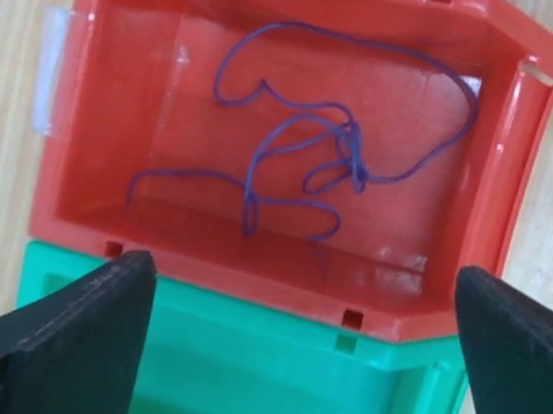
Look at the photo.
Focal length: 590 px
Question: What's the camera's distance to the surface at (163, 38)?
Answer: 26.5cm or so.

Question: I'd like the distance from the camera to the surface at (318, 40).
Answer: Around 26.8cm.

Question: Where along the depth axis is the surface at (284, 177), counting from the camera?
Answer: Depth: 27.8cm.

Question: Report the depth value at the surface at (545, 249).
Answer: It's about 26.3cm away.

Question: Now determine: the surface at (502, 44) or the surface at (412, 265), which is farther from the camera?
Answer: That's the surface at (412, 265).

